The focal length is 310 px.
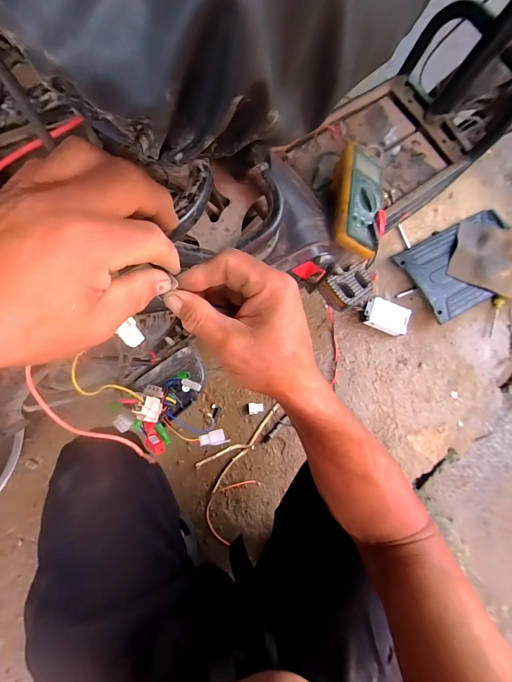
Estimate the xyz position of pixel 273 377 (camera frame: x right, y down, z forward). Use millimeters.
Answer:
(13, 26, 217)

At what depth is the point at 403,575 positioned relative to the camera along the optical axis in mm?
282

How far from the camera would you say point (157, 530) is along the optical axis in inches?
17.70

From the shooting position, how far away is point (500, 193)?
0.983 meters

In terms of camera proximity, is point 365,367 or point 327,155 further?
point 365,367

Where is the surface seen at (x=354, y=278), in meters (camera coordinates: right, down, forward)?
(0.151, -0.096, 0.473)

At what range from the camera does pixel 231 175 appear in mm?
366

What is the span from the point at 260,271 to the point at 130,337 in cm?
10.3

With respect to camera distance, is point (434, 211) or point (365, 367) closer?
point (365, 367)

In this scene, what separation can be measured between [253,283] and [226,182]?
218 millimetres

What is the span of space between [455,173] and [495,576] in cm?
111.7

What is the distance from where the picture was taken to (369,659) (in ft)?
1.199

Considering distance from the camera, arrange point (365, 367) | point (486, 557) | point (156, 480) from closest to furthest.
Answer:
point (156, 480), point (365, 367), point (486, 557)

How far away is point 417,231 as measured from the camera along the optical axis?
89.8cm

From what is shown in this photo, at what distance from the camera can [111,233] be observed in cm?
15.7

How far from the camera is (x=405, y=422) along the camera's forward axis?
2.607ft

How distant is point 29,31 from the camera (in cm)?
9.1

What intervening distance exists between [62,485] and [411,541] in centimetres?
42.3

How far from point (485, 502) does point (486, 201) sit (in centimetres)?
90.4

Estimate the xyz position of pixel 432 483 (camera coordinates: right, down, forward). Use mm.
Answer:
(548, 441, 952)

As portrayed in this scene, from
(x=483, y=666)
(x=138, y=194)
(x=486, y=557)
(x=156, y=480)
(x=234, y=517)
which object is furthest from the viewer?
(x=486, y=557)

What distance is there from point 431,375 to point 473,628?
0.670 metres

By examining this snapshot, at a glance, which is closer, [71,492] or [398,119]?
[71,492]
